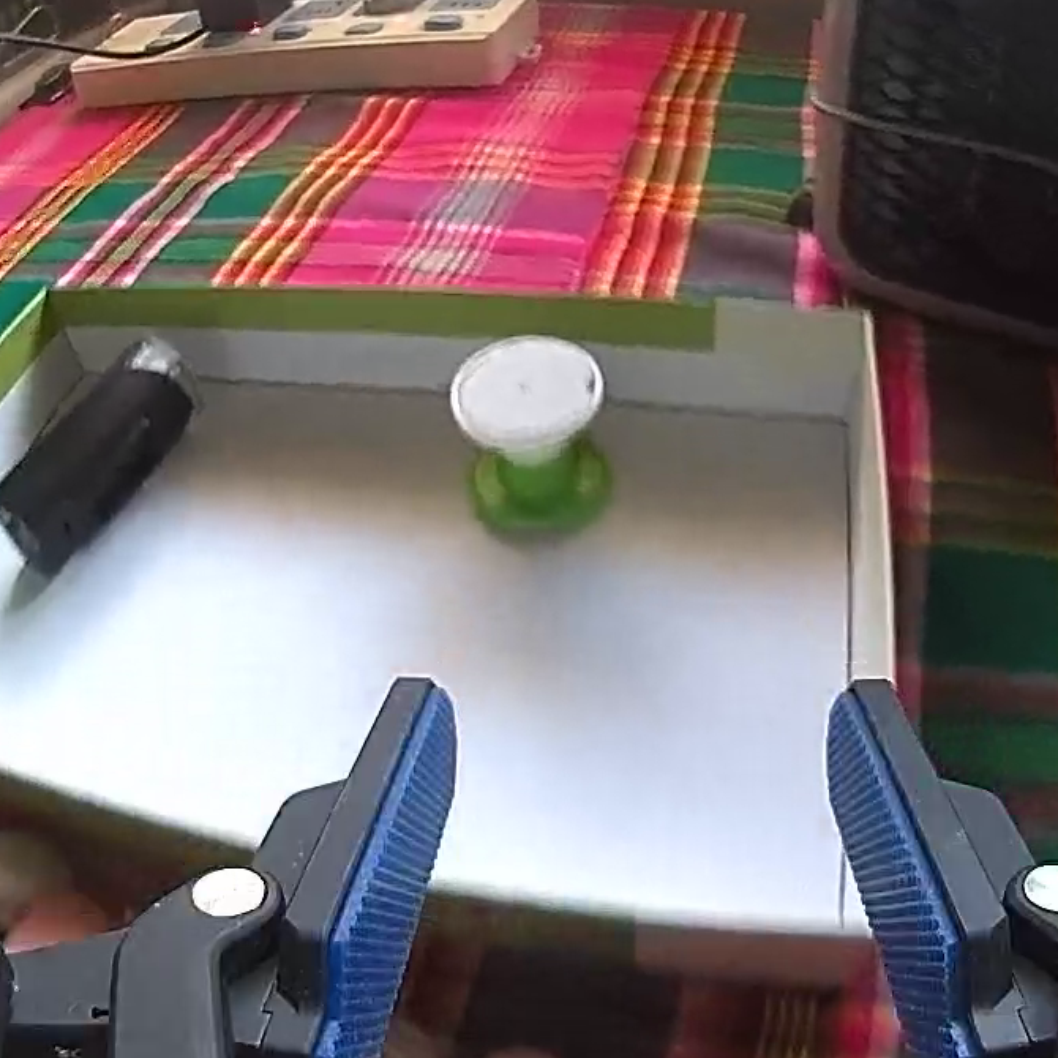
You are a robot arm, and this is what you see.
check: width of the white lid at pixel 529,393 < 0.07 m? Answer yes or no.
yes
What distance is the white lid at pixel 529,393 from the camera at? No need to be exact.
approximately 0.21 m
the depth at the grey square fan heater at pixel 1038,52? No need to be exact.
approximately 0.21 m
